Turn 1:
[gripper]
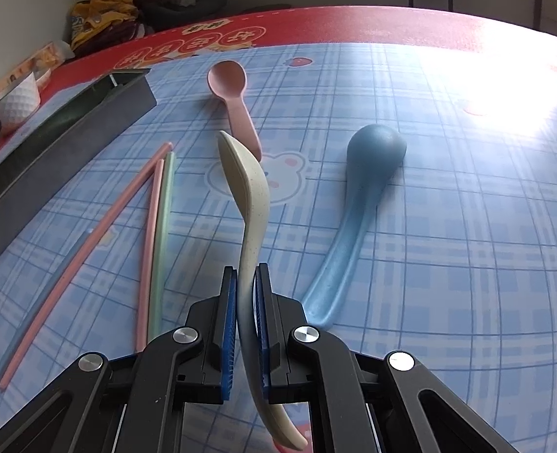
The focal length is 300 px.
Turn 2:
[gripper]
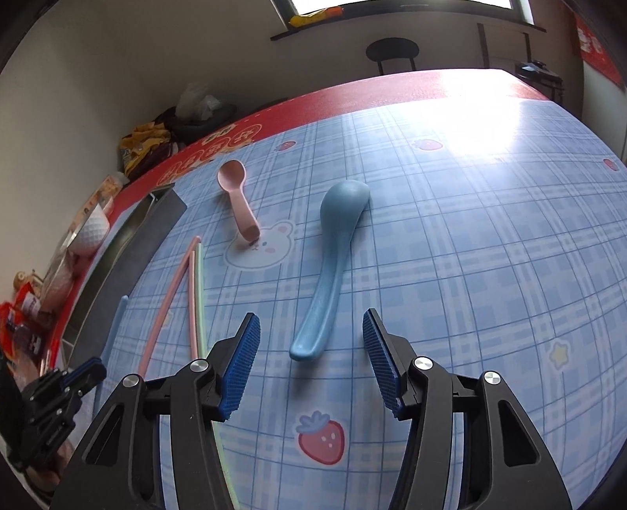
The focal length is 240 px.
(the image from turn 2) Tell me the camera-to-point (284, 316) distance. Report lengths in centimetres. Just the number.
14.7
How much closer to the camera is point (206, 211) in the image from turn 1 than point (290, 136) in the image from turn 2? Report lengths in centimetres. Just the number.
13.7
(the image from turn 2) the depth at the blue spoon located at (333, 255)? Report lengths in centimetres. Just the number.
15.3
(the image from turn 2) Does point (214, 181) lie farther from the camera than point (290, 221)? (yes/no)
yes
